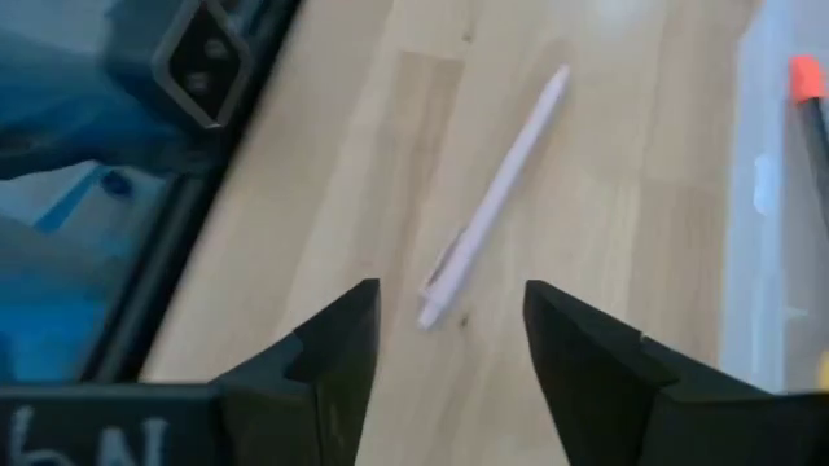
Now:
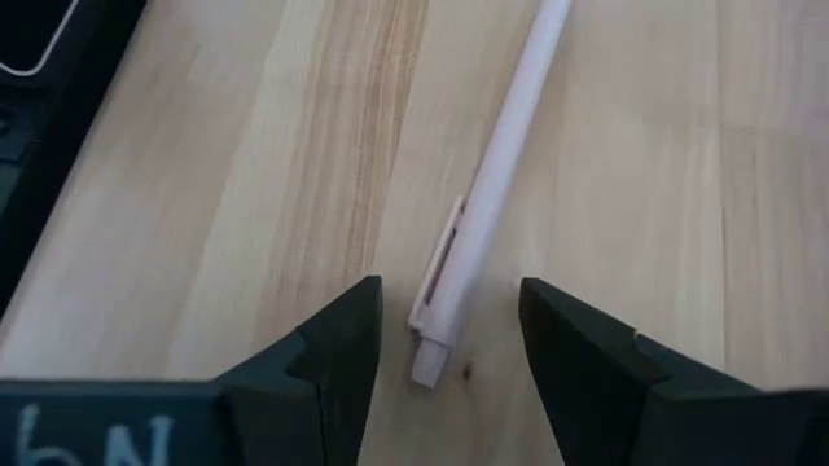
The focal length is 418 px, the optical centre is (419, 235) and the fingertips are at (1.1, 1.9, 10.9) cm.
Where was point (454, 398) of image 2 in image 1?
[453, 339]
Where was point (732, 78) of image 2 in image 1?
[655, 148]
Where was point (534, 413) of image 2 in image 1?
[510, 353]
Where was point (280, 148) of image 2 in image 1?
[358, 176]
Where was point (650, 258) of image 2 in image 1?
[585, 264]
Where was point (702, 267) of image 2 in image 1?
[617, 273]
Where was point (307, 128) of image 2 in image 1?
[375, 166]
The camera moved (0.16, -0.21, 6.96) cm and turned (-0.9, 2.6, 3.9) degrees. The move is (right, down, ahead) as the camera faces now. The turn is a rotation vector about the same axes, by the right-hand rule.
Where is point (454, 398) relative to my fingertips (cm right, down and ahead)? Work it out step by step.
Match in image 1: (453, 339)
Lens distortion: small
Corrected for the turn = (453, 339) rotated by (0.9, -2.6, -3.9) degrees = (441, 330)
Parallax in y = 330 - 398 = -68 px
Pixels from centre = 330 - 235 = 95 px
Depth = (focal length * move down - pixels from centre * move ahead) / parallax = (418 * (-0.21) - 95 * 6.96) / (-68) = (-87.78 - 661.2) / (-68) = -748.98 / (-68) = 11.0 cm
Right of the camera = (x - centre x) * depth / focal length = (454 - 419) * 11.0 / 418 = 0.9 cm
Down from the camera = (y - centre y) * depth / focal length = (398 - 235) * 11.0 / 418 = 4.3 cm
Offset = (right, down, depth) - fingertips = (0.9, 4.3, 11.0) - (1.1, 1.9, 10.9) = (-0.2, 2.4, 0.1) cm
Would closing now pinch that exact spot? no
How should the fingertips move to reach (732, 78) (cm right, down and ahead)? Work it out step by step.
Match in image 1: (655, 148)
Lens distortion: small
Corrected for the turn = (655, 148) rotated by (0.9, -2.6, -3.9) degrees = (625, 128)
Parallax in x = 625 - 732 = -107 px
Pixels from centre = 625 - 419 = 206 px
Depth = (focal length * move right - pixels from centre * move ahead) / parallax = (418 * 0.16 - 206 * 6.96) / (-107) = (66.88 - 1433.76) / (-107) = -1366.88 / (-107) = 12.8 cm
Right of the camera = (x - centre x) * depth / focal length = (732 - 419) * 12.8 / 418 = 9.6 cm
Down from the camera = (y - centre y) * depth / focal length = (78 - 235) * 12.8 / 418 = -4.8 cm
Offset = (right, down, depth) - fingertips = (9.6, -4.8, 12.8) - (1.1, 1.9, 10.9) = (8.5, -6.7, 1.9) cm
Would closing now pinch that exact spot? no
